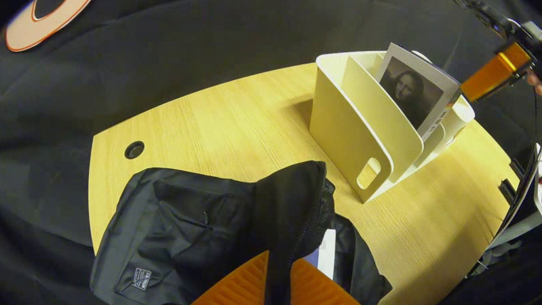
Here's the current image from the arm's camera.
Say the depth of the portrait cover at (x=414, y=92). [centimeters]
About 33.1 centimeters.

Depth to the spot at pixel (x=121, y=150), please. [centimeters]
About 49.2 centimeters.

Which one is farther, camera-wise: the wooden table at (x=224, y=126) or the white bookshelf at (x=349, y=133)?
The farther one is the wooden table.

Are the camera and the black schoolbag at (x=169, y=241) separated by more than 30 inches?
No

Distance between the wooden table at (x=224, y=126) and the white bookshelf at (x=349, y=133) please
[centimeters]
~30.2 centimeters

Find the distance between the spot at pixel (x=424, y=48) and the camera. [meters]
Approximately 0.756 meters.

